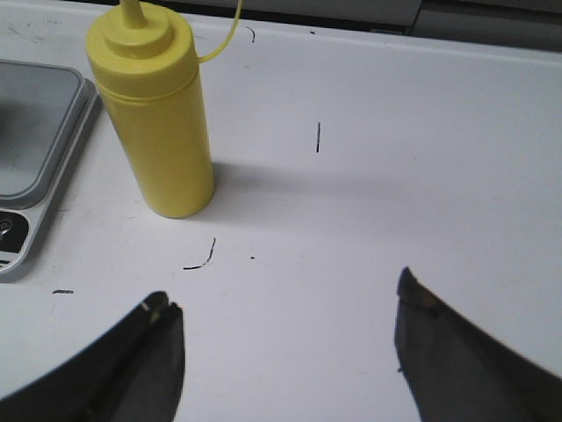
For the next grasp on the scale at (49, 105), shift left or shift right? Left
How far does the arm still need to advance before the fingertips are even with the scale at (49, 105)? 28.8 centimetres
